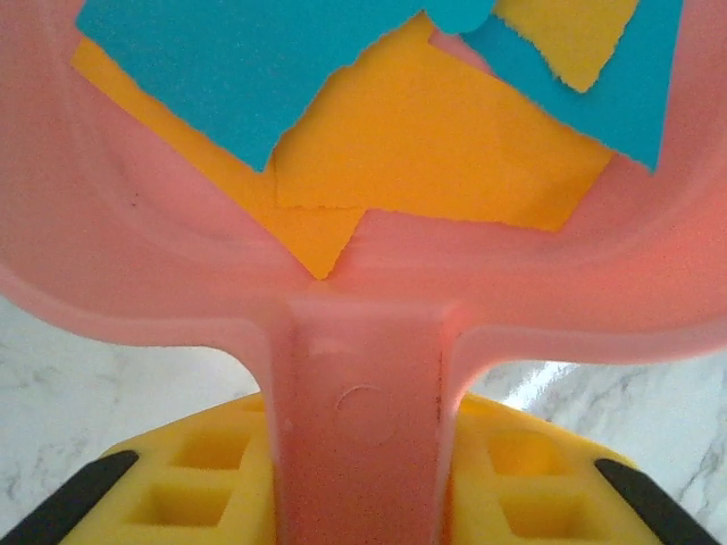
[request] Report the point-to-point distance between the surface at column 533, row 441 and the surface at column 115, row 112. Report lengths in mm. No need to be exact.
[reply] 95
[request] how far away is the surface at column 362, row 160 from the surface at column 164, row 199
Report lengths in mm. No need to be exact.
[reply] 41
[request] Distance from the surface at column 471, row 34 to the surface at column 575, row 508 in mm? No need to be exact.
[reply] 75
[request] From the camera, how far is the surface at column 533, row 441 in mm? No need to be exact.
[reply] 73
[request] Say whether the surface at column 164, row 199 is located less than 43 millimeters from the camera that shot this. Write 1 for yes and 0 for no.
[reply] 0
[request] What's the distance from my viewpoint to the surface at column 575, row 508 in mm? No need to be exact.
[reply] 61
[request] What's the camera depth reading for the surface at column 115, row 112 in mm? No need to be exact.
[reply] 83
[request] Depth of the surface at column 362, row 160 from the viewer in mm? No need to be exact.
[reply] 81
